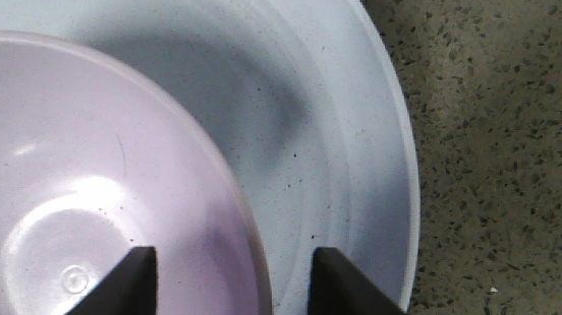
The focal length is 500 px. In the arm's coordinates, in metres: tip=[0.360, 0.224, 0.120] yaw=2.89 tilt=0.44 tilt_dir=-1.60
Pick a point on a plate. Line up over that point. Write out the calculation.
Plate: at (241, 21)
Going straight down, the gripper lands at: (236, 283)
Error right in the image ≈ -0.003 m
Error up in the image ≈ 0.079 m
Image right, in the arm's axes = (cos(yaw), sin(yaw)) = (cos(2.89), sin(2.89)) = (-0.969, 0.249)
Image up, in the arm's axes = (-sin(yaw), cos(yaw)) = (-0.249, -0.969)
Move = error right × image right + error up × image up = -0.003 × (-0.969, 0.249) + 0.079 × (-0.249, -0.969) = (-0.017, -0.077) m
New position = tip + move = (0.360, 0.224) + (-0.017, -0.077) = (0.343, 0.147) m
Distance to move = √((-0.017)² + (-0.077)²) = 0.079 m
Already lined up (within 0.02 m)? 0.079 ≥ 0.02, so no
